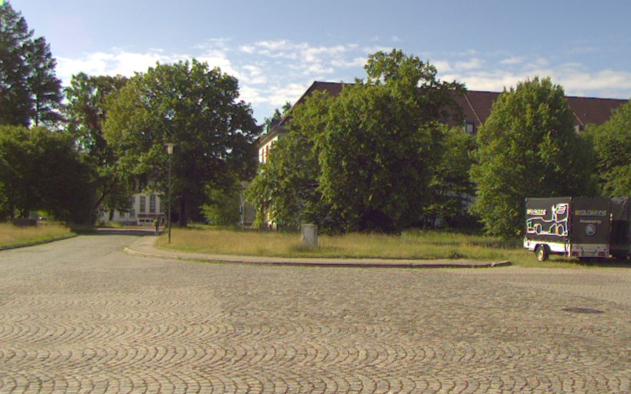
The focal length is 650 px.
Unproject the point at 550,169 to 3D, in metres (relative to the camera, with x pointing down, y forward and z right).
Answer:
(-2.03, 50.69, 18.02)

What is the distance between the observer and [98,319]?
9156 mm

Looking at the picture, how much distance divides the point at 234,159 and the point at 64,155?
1871 centimetres

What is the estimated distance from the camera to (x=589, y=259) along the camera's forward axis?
23979 mm

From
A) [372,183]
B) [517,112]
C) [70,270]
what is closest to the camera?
[70,270]

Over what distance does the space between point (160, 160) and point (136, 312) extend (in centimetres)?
5783

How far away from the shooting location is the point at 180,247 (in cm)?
2968

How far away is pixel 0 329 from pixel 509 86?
50.3 meters

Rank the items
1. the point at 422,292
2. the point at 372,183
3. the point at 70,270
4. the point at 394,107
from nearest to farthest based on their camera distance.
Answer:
the point at 422,292 → the point at 70,270 → the point at 372,183 → the point at 394,107

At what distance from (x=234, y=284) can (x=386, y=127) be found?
2879 cm

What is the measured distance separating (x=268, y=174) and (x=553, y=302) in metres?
32.4

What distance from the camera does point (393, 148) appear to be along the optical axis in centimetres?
4041

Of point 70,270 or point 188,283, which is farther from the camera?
point 70,270

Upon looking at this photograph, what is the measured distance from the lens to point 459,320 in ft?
31.5

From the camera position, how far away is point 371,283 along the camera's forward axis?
1470 cm

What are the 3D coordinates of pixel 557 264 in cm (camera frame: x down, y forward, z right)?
(207, 2082, 763)

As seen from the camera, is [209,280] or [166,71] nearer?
[209,280]

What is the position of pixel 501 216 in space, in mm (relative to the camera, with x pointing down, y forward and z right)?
(1428, 49989, 14042)

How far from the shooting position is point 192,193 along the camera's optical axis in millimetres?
70303

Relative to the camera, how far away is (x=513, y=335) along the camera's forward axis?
8371mm

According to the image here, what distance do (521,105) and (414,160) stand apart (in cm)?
1349

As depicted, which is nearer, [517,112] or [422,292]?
[422,292]

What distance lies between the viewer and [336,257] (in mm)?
23576
